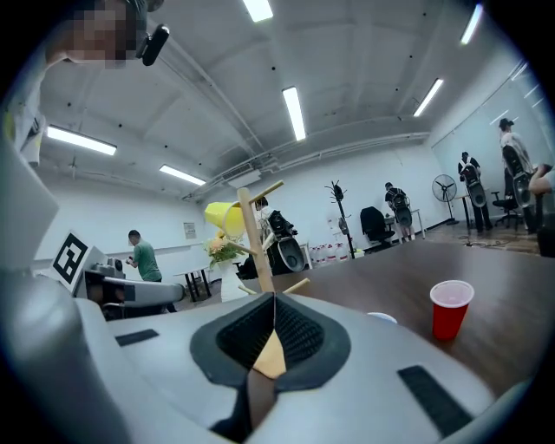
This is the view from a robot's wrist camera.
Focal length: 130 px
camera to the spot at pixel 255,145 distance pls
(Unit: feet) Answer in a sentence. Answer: The spot at pixel 255,145 lies at roughly 10 feet from the camera.
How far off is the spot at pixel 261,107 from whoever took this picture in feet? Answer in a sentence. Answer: The depth of the spot at pixel 261,107 is 7 feet.
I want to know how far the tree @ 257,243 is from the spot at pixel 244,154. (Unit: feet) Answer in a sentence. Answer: The tree @ 257,243 and the spot at pixel 244,154 sit about 12 feet from each other.
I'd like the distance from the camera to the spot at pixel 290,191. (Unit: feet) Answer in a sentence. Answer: Along the camera's viewing axis, the spot at pixel 290,191 is 12 feet out.
